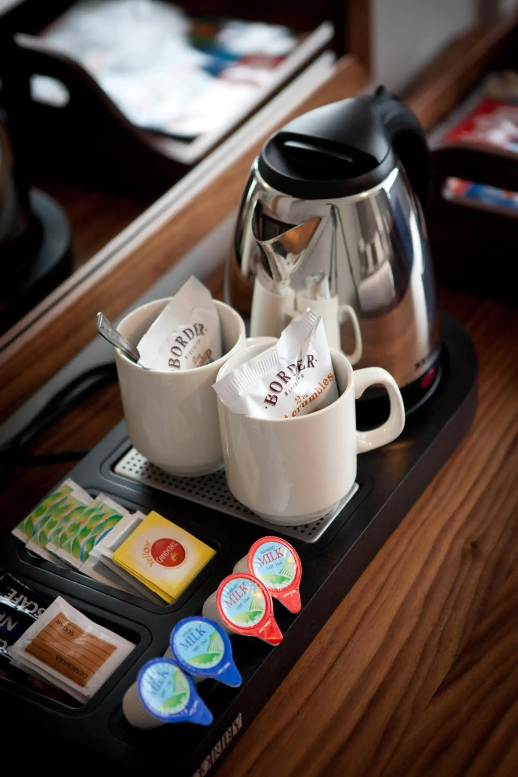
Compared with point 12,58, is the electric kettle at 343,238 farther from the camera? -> no
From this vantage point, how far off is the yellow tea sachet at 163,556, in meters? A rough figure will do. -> 0.81 m
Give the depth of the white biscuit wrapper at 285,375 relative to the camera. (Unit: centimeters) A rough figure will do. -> 79 cm
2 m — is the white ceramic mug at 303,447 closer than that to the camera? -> yes
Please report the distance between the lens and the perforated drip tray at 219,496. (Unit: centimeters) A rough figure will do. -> 86 cm
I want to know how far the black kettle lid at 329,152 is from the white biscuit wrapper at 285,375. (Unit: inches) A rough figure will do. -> 6 in
